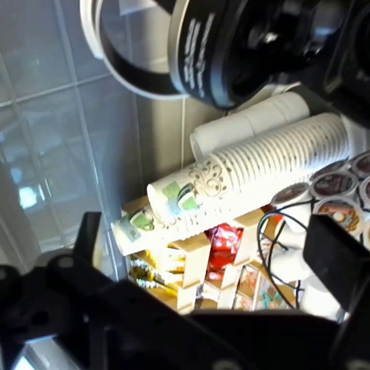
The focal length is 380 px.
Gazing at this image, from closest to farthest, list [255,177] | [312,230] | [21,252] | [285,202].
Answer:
[312,230]
[285,202]
[255,177]
[21,252]

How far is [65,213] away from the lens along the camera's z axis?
0.80 m

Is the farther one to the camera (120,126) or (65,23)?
(120,126)

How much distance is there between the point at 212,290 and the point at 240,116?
414mm

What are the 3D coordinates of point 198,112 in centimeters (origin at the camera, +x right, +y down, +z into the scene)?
(2.5, -14.7, 77.5)

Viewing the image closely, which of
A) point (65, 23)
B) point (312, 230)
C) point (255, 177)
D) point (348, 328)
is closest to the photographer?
point (348, 328)

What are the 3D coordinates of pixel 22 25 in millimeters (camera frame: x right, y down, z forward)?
(-229, -225, 506)

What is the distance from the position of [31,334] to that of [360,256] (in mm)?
108

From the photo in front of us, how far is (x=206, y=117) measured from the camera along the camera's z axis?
79.7 centimetres

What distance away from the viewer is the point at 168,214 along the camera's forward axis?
582mm

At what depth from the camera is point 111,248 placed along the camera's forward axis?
0.96 metres

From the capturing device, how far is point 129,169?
0.79 metres

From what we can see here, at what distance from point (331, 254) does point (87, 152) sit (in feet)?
2.03

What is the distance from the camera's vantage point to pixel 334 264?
0.474 ft

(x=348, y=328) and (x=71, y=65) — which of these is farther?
(x=71, y=65)

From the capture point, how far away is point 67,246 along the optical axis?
869 mm

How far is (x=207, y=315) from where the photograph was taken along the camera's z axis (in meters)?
0.10

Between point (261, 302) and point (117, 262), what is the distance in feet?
1.24

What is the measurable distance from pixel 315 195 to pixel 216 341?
404mm

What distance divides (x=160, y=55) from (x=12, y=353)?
61.0 centimetres

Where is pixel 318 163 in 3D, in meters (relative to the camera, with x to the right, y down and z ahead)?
(0.214, -0.036, 0.652)

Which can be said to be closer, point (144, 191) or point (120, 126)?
point (120, 126)

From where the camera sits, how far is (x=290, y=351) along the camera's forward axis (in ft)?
0.28
